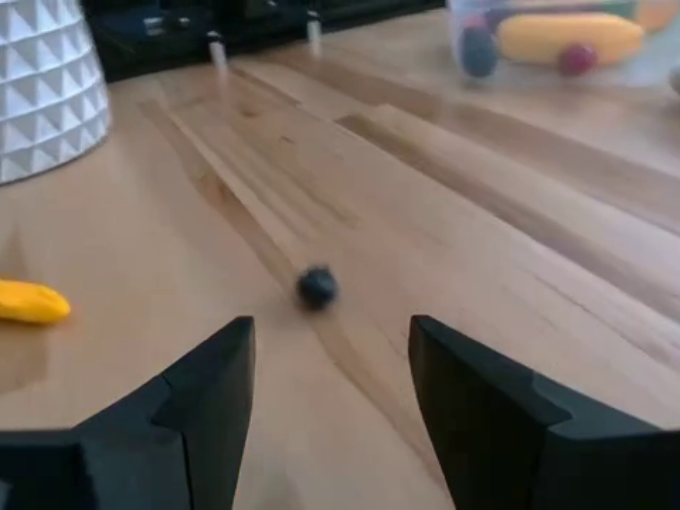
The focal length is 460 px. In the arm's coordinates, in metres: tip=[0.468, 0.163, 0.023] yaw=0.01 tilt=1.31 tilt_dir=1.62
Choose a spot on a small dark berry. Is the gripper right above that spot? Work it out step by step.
Small dark berry: at (316, 285)
Going straight down, the gripper lands at: (347, 406)
Gap right in the image ≈ -0.007 m
Gap up in the image ≈ 0.042 m
Image right, in the arm's axes = (cos(yaw), sin(yaw)) = (cos(0.01), sin(0.01)) = (1.000, 0.010)
Image up, in the arm's axes = (-sin(yaw), cos(yaw)) = (-0.010, 1.000)
Move = gap right × image right + gap up × image up = -0.007 × (1.000, 0.010) + 0.042 × (-0.010, 1.000) = (-0.007, 0.042) m
Target = tip + move = (0.468, 0.163) + (-0.007, 0.042) = (0.461, 0.205) m
Length of the move = √((-0.007)² + 0.042²) = 0.043 m
Lined up (within 0.02 m)? 0.043 ≥ 0.02, so no
